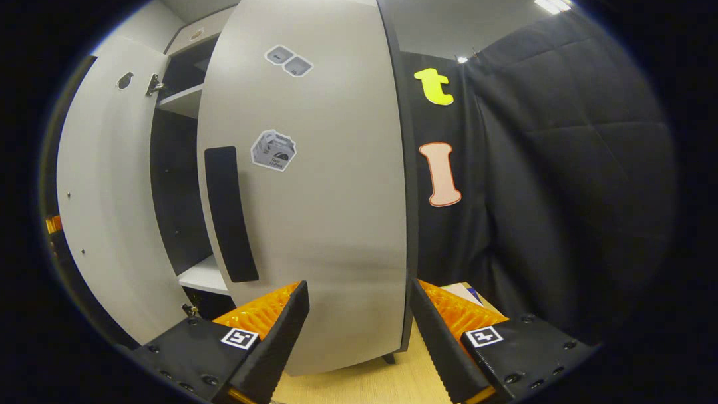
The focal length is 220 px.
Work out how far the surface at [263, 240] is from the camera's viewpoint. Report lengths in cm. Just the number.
25.8
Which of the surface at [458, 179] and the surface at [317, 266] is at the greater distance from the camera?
surface at [458, 179]
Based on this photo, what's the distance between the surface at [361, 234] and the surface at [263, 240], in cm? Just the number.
13.4
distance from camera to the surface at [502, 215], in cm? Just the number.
80.0
